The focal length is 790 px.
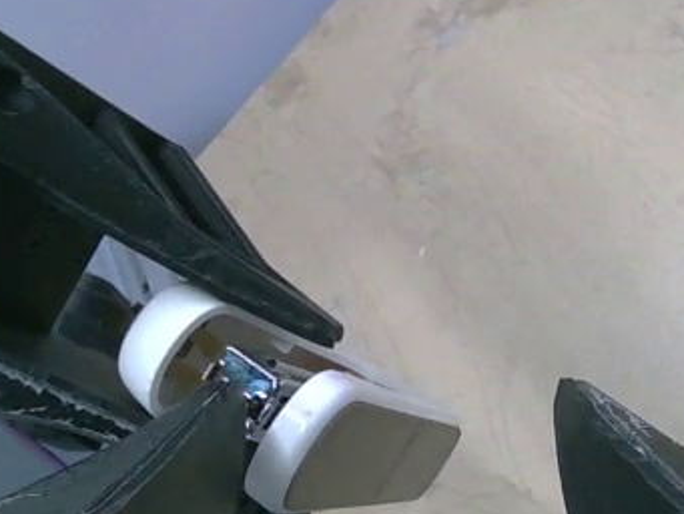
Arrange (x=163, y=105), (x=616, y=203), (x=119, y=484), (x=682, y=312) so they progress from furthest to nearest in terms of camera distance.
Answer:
(x=163, y=105) > (x=616, y=203) > (x=682, y=312) > (x=119, y=484)

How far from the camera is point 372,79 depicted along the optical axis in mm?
587

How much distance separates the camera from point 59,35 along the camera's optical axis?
2.108ft

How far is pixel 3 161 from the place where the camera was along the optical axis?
153 mm

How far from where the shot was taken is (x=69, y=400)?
159 millimetres

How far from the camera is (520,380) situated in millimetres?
382

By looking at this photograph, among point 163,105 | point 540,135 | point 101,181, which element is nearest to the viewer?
point 101,181

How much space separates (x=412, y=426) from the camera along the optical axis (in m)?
0.168

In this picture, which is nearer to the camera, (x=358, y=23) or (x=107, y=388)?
(x=107, y=388)

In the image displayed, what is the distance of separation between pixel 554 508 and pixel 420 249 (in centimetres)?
18.1

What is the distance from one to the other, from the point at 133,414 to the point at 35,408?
18 millimetres

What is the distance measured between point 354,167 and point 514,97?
0.408 feet

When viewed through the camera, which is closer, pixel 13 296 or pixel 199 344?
pixel 199 344

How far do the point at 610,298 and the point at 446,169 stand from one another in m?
0.153

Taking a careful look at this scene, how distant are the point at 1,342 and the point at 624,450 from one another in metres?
0.125

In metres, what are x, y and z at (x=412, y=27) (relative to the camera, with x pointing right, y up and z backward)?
(0.052, 0.167, -0.585)

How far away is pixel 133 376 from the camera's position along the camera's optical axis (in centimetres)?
16.0

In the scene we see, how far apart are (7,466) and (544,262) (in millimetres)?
478

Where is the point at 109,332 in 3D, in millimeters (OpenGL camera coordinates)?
(-124, -41, -431)

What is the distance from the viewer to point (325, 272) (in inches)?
20.40

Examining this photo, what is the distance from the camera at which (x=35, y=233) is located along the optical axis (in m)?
0.194

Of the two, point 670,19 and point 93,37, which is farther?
point 93,37

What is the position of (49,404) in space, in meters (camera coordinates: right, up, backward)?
(-0.057, -0.029, -0.158)
